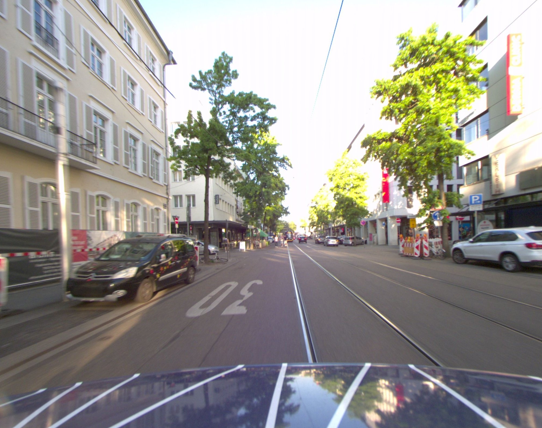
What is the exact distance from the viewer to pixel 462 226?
96.7ft

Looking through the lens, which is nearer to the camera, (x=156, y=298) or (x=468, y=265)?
(x=156, y=298)

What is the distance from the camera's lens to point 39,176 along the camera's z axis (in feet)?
32.7

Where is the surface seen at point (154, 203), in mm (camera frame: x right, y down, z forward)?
(-8092, -622, 17909)

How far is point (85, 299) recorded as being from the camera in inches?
222

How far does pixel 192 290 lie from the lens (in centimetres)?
838

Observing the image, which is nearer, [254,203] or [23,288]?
[23,288]

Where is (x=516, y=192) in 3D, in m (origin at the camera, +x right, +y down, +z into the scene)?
(14.59, -1.23, 13.95)

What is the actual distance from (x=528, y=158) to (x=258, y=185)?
87.3ft

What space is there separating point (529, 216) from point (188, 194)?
3155 centimetres

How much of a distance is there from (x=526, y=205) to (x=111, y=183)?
22.0 meters

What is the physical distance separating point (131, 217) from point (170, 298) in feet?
32.9

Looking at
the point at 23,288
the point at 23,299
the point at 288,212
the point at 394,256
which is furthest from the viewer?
the point at 288,212

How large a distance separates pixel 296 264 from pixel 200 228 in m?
21.4

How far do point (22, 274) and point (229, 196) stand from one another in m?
32.9

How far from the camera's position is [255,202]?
115ft

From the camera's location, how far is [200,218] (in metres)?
31.7

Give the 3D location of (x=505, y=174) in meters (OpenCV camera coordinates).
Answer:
(14.61, -2.43, 14.81)

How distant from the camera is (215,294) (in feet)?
24.9

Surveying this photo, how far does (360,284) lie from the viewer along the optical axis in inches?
310

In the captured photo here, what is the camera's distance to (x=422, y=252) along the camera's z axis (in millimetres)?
15246

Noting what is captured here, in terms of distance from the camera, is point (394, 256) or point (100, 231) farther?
point (394, 256)

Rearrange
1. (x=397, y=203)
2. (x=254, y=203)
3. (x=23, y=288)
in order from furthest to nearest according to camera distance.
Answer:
(x=254, y=203) > (x=397, y=203) > (x=23, y=288)
